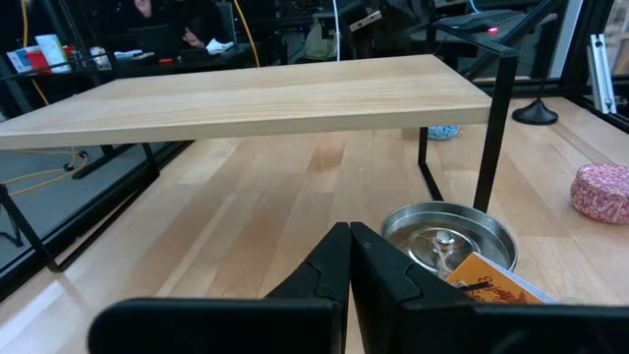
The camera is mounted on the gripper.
**Using depth, how far is the open metal tin at [447, 236] from the spot at [196, 24]? It may not be in the frame, in which case answer can't see it.**
About 106.6 inches

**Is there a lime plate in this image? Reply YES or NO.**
NO

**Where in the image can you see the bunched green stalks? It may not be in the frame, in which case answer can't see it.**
can't see it

